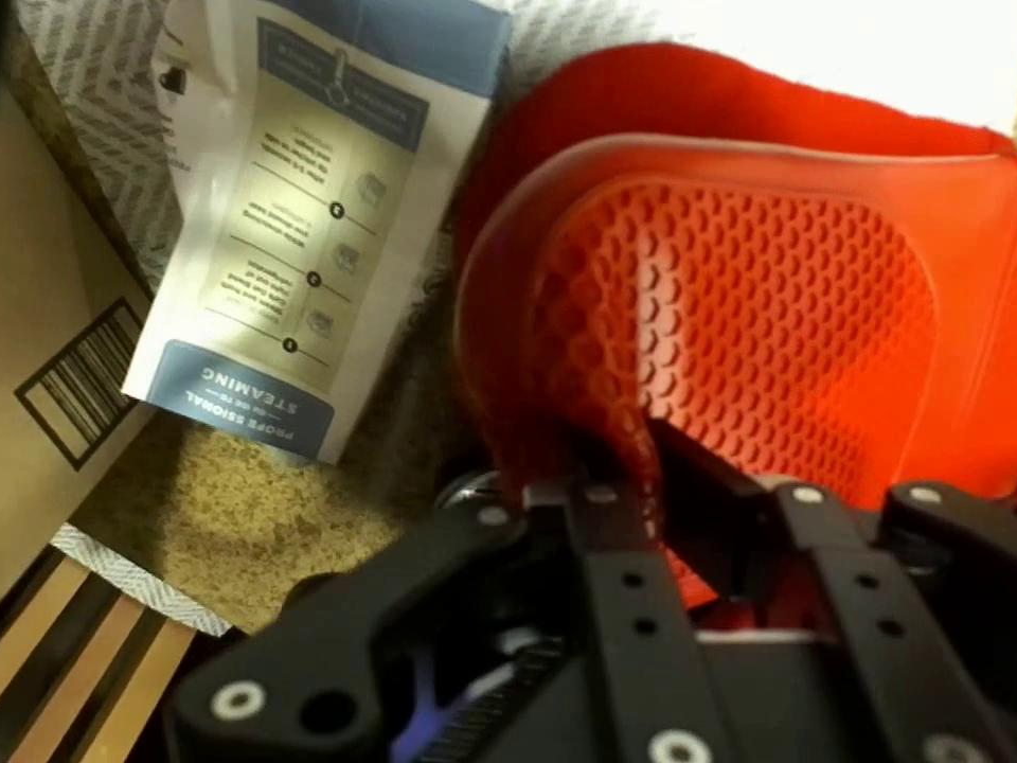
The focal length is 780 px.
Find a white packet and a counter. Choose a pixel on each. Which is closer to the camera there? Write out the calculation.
White packet: at (315, 233), depth ≈ 27.9 cm
Counter: at (285, 520), depth ≈ 43.4 cm
Depths: 27.9 < 43.4
Closer to the camera: white packet
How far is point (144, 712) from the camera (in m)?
0.73
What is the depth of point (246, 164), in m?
0.27
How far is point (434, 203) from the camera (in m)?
0.27
